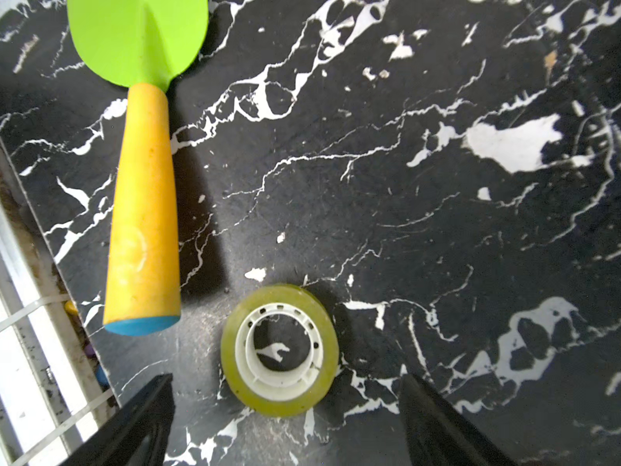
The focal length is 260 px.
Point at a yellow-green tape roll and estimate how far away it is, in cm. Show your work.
Location: (279, 393)
Edge pixels: (221, 350), (338, 350)
Span in the image = 338 − 221 = 117 px
Real span ≈ 4.7 cm
Distance from the camera = focal length × real span ÷ span in the image = 260 × 4.7 ÷ 117 = 10.4 cm
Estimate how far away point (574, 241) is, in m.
0.12
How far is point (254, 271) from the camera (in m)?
0.13
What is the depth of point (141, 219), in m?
0.10
